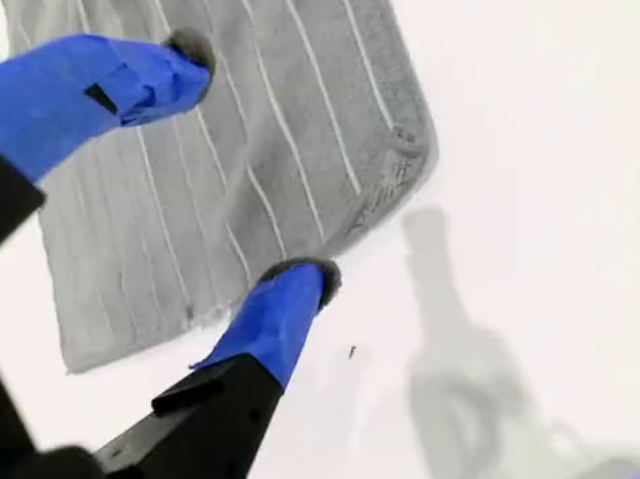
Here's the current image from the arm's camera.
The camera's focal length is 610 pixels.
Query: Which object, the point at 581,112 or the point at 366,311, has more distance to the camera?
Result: The point at 366,311
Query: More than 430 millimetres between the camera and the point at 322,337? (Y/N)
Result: N
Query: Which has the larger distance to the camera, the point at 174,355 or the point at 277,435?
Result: The point at 174,355
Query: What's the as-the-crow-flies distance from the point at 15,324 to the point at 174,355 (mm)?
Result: 152 millimetres
